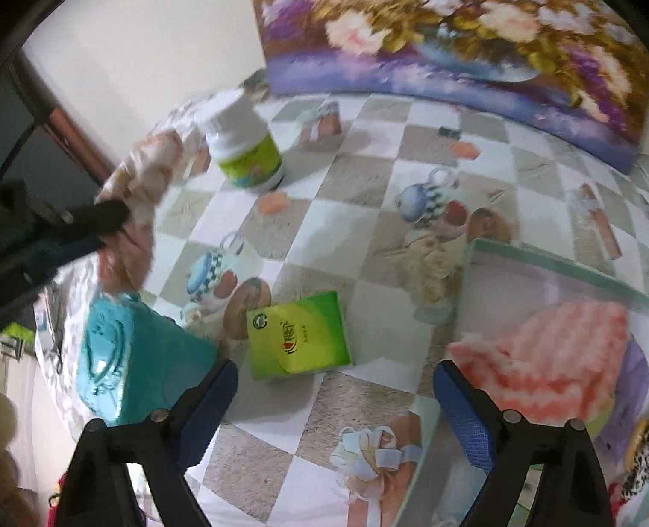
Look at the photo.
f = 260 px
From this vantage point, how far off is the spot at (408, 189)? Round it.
22 cm
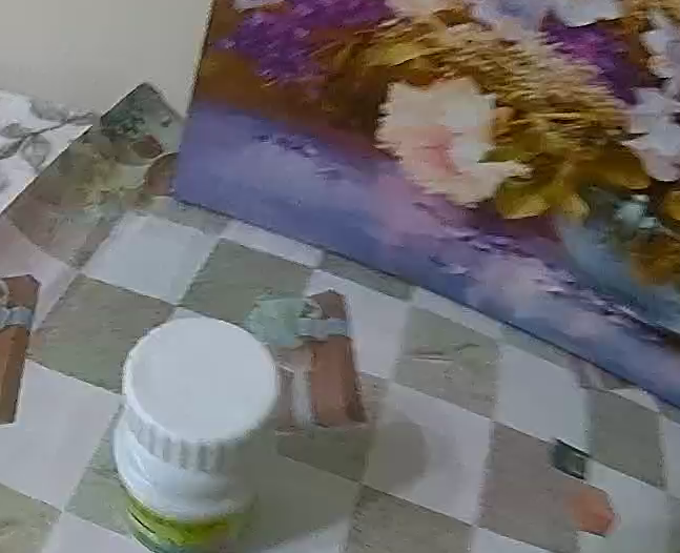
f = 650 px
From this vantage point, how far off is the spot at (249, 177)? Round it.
40 cm
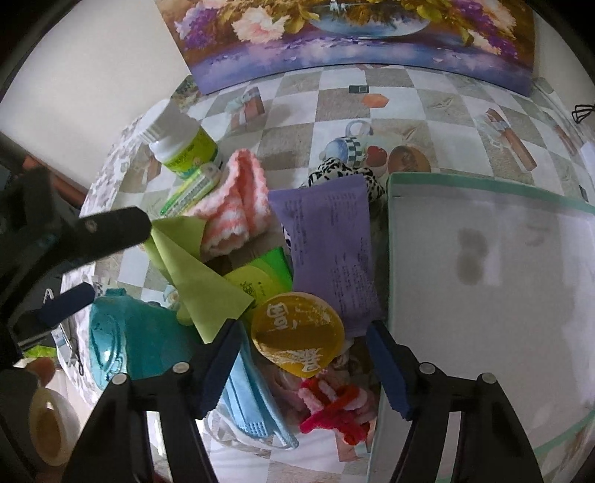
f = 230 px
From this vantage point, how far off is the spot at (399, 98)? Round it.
20 cm
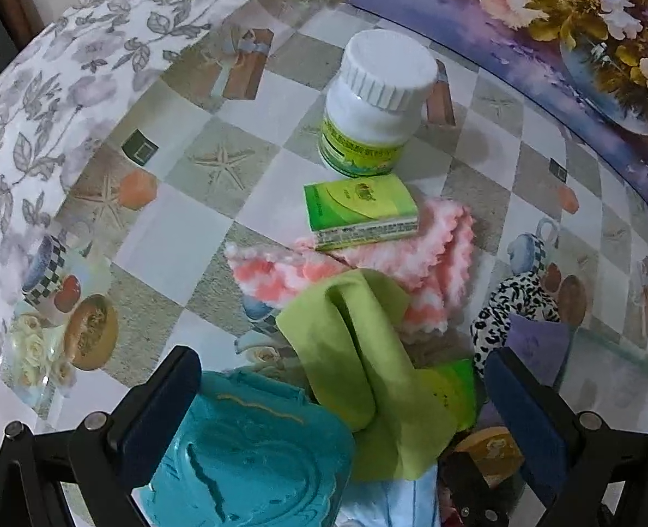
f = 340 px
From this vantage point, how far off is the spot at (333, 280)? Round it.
15 cm
